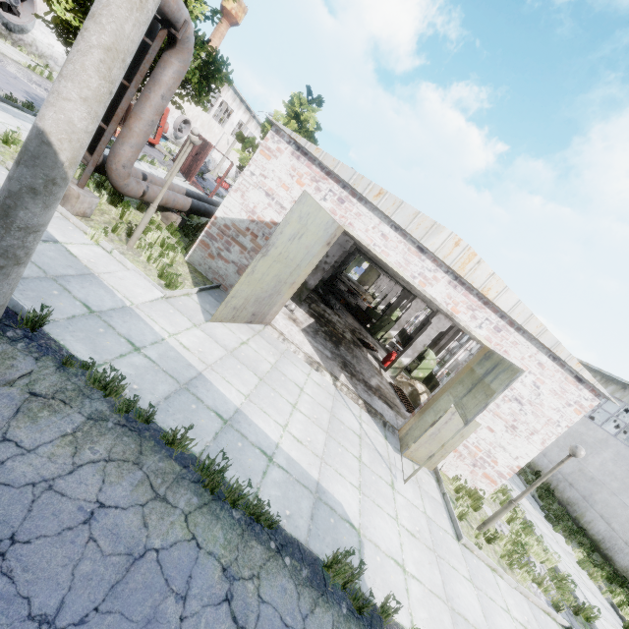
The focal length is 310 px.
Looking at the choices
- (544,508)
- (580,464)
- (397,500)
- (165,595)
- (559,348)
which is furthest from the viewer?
(580,464)

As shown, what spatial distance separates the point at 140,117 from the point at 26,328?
6104 millimetres

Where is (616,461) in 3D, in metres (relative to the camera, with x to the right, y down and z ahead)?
(16.53, 8.04, 17.20)

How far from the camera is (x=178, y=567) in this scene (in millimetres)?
3266

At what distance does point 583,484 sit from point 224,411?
72.9 feet

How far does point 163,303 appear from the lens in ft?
23.9

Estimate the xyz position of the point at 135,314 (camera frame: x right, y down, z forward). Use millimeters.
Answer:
(-3540, 10, 6207)

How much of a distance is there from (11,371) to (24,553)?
2070mm

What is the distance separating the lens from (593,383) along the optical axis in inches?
354

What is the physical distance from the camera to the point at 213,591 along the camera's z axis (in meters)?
3.31

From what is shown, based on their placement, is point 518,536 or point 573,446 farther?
point 518,536

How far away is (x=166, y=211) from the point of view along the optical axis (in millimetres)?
11836

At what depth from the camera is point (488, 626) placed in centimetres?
572

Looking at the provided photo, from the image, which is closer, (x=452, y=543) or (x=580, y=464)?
(x=452, y=543)

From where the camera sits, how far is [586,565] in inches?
460

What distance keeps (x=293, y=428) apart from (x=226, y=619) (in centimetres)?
356

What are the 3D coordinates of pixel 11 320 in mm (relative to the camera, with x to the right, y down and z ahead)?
(-4135, 87, 4289)

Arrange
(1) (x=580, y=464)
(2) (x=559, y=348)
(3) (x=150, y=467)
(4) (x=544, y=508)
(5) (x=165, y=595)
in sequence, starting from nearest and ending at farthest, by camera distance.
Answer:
(5) (x=165, y=595)
(3) (x=150, y=467)
(2) (x=559, y=348)
(4) (x=544, y=508)
(1) (x=580, y=464)

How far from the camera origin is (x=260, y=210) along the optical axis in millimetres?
9734

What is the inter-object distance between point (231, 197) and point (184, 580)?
925 cm

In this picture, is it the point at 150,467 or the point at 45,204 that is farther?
the point at 150,467

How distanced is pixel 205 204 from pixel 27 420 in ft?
37.4

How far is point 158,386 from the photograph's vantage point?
5098 millimetres
